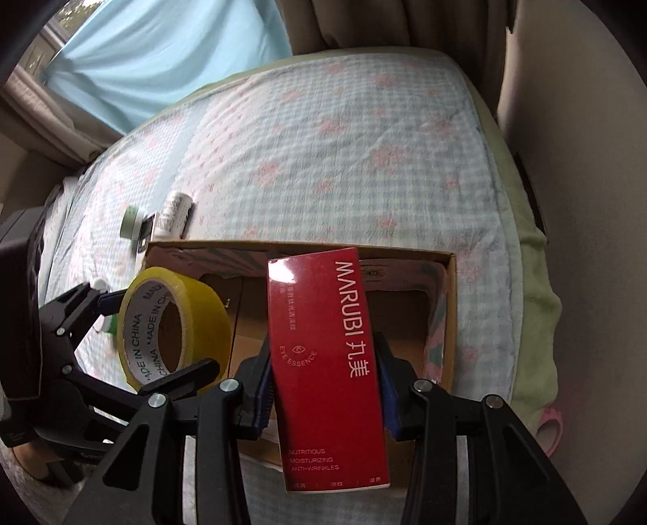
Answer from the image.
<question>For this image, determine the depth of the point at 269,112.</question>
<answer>About 38.8cm.</answer>
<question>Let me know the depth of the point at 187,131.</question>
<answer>About 45.8cm.</answer>
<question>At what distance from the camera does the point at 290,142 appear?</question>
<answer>About 34.6cm.</answer>
